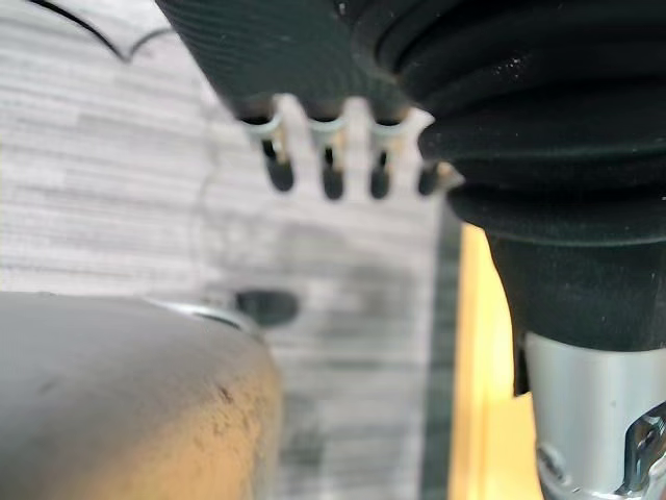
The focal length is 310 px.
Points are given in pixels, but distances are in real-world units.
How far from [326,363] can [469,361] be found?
23.8 centimetres

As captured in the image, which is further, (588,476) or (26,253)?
(26,253)

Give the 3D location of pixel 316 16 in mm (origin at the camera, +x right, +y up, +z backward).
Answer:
(-6, 58, -74)

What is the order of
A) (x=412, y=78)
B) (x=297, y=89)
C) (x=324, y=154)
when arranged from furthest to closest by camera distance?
(x=324, y=154) → (x=297, y=89) → (x=412, y=78)

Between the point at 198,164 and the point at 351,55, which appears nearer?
the point at 351,55

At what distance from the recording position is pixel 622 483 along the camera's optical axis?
0.080 metres

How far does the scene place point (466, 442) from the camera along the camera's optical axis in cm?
44.0

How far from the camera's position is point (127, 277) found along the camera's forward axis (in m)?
0.475

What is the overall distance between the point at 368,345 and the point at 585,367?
0.529 metres

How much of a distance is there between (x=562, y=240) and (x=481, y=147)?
0.023 meters

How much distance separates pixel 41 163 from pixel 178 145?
18.8cm

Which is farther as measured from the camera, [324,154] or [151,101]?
[151,101]

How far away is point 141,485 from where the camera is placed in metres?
0.073

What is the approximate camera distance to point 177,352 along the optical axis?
124 millimetres

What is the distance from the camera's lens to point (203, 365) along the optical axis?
0.129 m

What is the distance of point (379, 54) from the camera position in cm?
7.3

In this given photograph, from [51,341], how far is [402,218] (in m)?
0.580

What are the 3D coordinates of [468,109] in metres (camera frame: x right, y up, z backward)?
(0.026, 0.030, -0.063)

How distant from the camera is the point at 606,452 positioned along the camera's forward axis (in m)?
0.075

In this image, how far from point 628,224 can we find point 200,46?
108 mm

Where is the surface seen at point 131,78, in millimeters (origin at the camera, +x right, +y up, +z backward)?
(-335, 289, -500)

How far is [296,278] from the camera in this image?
55.0cm

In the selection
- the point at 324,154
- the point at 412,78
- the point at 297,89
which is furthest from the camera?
the point at 324,154
